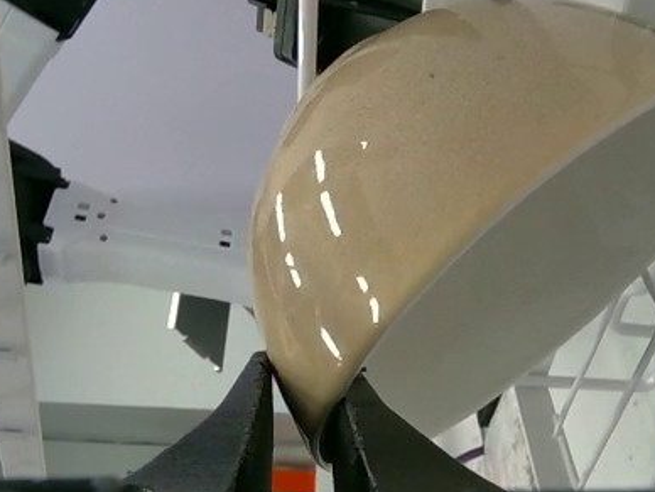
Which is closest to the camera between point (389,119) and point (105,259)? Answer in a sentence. Point (389,119) sits closer.
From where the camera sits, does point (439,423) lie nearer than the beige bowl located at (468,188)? No
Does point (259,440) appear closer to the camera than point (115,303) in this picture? Yes
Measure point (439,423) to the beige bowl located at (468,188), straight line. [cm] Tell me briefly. Close to 11.4 centimeters.
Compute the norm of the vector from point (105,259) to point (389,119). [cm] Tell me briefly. Looks like 41.7 centimeters.
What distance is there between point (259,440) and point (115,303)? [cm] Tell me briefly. About 279.6 centimeters apart.
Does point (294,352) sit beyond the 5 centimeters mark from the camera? Yes
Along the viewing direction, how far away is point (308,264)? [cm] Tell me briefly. Looks like 11.0 centimeters.
